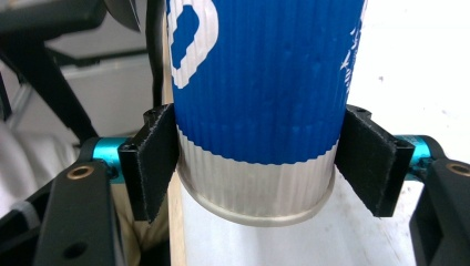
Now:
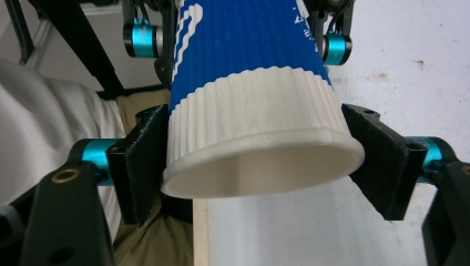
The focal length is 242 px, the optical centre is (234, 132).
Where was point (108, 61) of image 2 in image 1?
[84, 113]
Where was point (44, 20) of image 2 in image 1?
[24, 84]
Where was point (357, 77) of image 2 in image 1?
hidden
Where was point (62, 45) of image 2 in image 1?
[41, 108]
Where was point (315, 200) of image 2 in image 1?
[299, 221]
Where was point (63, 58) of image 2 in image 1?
[42, 120]
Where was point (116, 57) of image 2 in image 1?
[97, 114]
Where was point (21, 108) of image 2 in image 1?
out of view
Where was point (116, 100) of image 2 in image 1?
hidden
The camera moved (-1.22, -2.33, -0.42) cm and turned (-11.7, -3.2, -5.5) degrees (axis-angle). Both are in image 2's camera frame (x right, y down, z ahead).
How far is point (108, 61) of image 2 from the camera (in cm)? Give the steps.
In image 1: (84, 113)
Lens distortion: small
With the camera's turn undone = (84, 113) rotated by (11.7, 3.2, 5.5) degrees = (101, 49)
Shift in y = 49 - 61 = -12 px
Pixels from centre = 49 - 132 = -83 px
Depth = (focal length * move down - pixels from centre * move ahead) / shift = (242 * (-2.33) - (-83) * (-0.42)) / (-12) = (-563.86 - 34.86) / (-12) = -598.72 / (-12) = 49.9 cm
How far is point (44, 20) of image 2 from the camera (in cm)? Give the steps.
In image 1: (24, 84)
Lens distortion: small
With the camera's turn undone = (24, 84) rotated by (11.7, 3.2, 5.5) degrees = (41, 13)
Shift in y = 13 - 20 = -7 px, too small to triangulate
Estimated depth: about 134.2 cm
